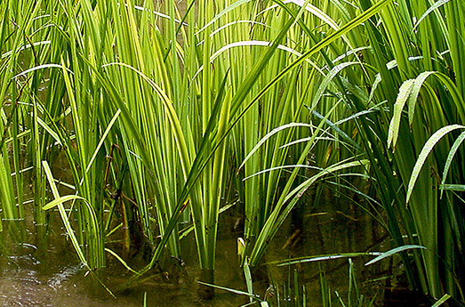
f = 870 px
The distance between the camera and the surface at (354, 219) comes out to 2.76 m.
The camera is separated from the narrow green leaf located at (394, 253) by 2.12 m.
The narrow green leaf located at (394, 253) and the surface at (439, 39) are 0.57 m apart.
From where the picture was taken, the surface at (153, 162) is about 2.40 m away.
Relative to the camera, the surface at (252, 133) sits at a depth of 2.51 m.
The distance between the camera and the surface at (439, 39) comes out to 2.25 m.
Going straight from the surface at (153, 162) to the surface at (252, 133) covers 0.31 m.
